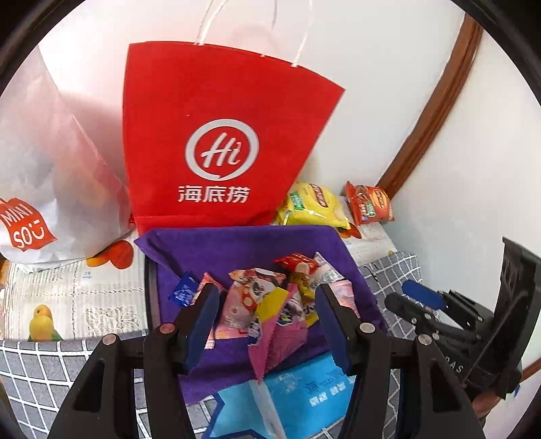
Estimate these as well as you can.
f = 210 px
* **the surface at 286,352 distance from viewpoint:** 18.9 cm
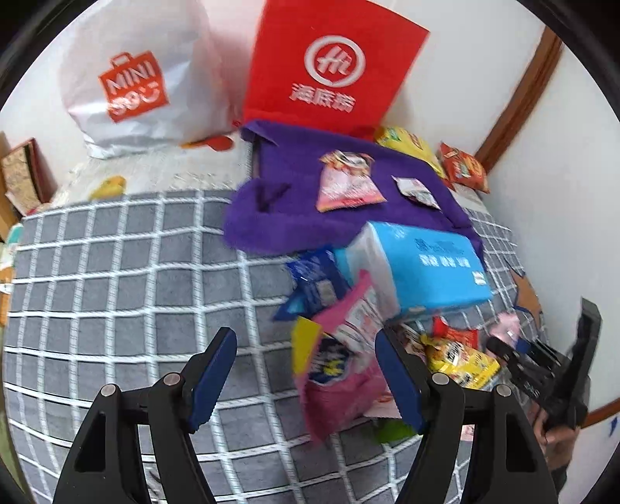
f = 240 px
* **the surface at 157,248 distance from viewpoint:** 19.0 cm
